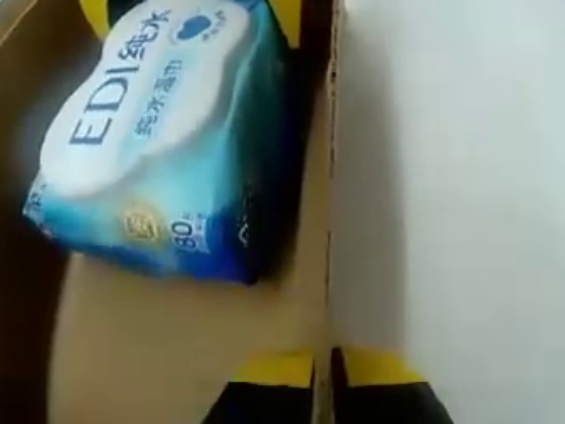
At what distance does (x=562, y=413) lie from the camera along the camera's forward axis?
0.304 ft

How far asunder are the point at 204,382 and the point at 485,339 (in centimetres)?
11.0

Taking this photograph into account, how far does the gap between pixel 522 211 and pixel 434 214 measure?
43 mm

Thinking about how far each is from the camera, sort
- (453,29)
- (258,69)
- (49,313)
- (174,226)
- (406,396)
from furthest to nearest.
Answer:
(453,29), (49,313), (258,69), (174,226), (406,396)

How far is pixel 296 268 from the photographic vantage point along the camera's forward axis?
13.8 centimetres

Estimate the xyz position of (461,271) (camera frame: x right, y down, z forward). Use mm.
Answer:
(71, 25, 129)

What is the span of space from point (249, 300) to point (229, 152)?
0.061 meters

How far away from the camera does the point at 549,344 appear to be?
107 mm

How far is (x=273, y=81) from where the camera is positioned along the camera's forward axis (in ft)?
0.441

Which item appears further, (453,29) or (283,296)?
(453,29)

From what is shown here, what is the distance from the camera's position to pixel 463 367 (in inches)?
4.43

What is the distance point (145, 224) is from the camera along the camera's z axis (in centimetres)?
10.3

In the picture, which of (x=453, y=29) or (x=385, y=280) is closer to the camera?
(x=385, y=280)

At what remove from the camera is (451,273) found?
12.9cm

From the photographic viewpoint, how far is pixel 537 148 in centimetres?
14.4

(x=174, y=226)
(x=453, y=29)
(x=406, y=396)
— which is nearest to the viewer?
(x=406, y=396)

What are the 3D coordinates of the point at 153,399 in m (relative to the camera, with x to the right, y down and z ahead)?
(-0.054, 0.076, 0.124)

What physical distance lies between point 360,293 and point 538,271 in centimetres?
7.9

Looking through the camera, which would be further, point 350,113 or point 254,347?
point 350,113

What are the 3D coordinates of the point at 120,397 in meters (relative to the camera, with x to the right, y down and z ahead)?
(-0.071, 0.080, 0.126)

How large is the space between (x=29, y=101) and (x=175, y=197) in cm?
11.2

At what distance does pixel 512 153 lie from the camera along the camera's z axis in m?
0.146
